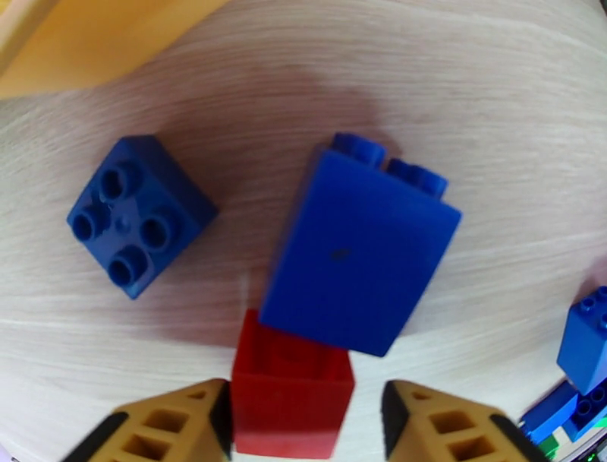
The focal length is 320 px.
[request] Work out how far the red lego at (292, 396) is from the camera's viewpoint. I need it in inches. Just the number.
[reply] 2.9
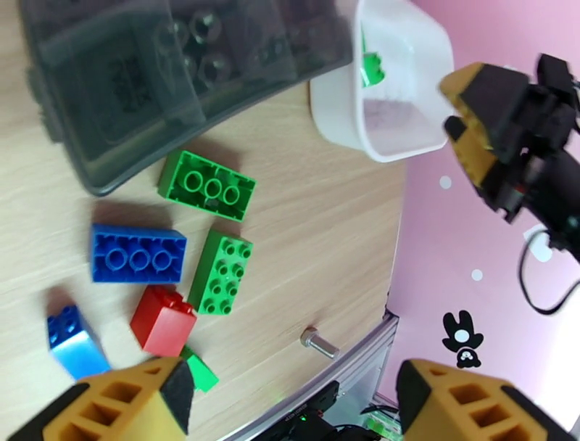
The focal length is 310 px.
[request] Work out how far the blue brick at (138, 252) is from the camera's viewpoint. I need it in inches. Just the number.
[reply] 6.8
